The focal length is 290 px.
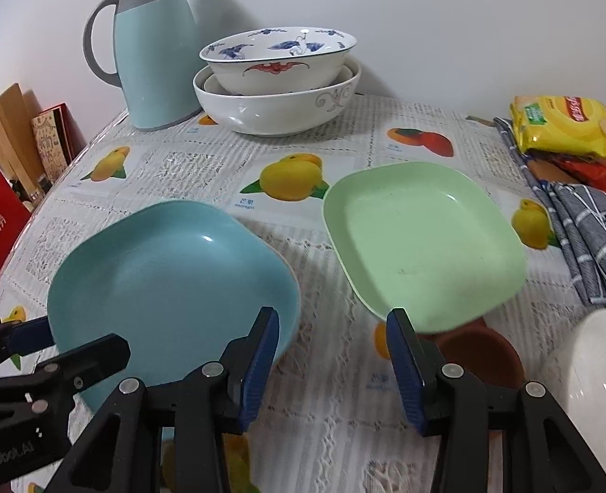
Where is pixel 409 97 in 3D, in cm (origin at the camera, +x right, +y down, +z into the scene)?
(16.1, -23.3, 38.5)

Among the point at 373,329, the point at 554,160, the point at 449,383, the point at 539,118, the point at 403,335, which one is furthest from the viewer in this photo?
the point at 554,160

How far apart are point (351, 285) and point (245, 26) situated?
0.405 meters

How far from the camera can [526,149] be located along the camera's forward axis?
0.275m

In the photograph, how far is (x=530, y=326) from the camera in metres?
0.165

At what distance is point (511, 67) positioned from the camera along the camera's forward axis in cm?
29.2

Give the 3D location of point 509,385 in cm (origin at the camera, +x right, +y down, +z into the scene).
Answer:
(12.0, 8.4, 12.4)

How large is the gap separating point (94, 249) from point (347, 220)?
7.64 inches

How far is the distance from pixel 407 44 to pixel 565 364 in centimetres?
42.1

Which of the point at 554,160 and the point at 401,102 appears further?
the point at 401,102

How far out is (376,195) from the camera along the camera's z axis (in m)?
0.240

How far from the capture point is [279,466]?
0.128 meters

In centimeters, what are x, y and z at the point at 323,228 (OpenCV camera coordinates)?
(1.6, -1.4, 22.6)

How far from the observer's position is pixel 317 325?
0.180 m

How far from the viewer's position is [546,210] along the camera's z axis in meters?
0.226

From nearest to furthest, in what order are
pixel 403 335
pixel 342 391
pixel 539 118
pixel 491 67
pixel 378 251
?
pixel 403 335 → pixel 342 391 → pixel 378 251 → pixel 539 118 → pixel 491 67

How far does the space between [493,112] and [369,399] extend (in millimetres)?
458

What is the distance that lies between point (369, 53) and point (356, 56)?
0.066 feet

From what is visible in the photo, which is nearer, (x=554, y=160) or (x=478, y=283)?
(x=478, y=283)

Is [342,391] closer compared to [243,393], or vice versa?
[243,393]

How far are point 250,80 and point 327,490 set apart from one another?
12.81 inches

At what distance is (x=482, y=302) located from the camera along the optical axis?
0.173 metres

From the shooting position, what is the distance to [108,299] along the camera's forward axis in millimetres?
166
